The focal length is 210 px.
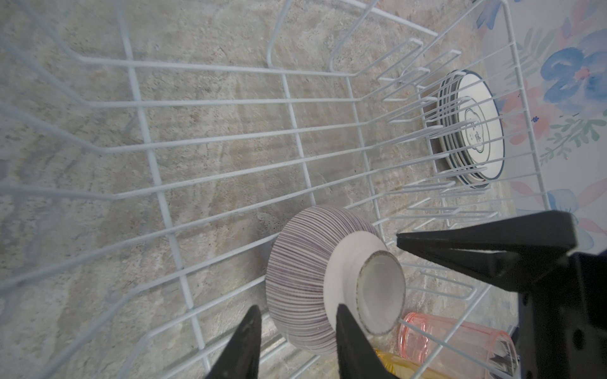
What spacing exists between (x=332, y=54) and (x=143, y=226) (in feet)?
0.83

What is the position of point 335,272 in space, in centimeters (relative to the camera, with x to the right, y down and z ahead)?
(2.3, 4.6, 13.5)

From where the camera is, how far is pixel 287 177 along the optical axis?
0.679 ft

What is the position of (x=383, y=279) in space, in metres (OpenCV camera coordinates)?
(0.055, 0.052, 0.138)

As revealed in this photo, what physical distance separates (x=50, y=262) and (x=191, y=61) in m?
0.16

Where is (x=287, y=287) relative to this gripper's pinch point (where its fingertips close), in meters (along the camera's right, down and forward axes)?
(-0.006, 0.007, 0.047)

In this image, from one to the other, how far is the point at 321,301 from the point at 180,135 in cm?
15.1

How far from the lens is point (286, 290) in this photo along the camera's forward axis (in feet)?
0.46

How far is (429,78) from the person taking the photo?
1.225ft

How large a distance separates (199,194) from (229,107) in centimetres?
7.5

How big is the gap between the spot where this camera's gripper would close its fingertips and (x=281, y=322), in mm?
61

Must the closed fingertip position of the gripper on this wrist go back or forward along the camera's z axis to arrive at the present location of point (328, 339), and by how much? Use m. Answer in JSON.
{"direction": "forward", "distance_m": 0.042}

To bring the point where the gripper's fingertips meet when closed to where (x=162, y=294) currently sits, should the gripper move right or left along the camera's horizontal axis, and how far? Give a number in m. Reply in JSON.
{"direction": "left", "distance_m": 0.093}

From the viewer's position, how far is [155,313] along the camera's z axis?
0.14m

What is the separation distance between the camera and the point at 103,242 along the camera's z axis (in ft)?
0.44

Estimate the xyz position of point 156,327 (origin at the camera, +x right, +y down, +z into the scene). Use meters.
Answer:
(-0.095, 0.084, 0.143)

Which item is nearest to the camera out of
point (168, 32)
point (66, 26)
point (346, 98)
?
point (66, 26)

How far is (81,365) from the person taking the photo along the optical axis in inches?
4.85

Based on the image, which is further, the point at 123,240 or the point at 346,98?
the point at 346,98

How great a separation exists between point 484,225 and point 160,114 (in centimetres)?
22.2

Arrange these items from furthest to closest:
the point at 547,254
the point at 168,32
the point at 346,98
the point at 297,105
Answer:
the point at 346,98 → the point at 297,105 → the point at 168,32 → the point at 547,254

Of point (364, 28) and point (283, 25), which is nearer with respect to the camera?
point (283, 25)

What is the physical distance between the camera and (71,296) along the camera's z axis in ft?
0.41

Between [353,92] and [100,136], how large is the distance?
0.832 ft

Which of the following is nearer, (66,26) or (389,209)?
(66,26)

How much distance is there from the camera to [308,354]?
20.0 cm

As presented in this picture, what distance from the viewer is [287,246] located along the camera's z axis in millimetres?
151
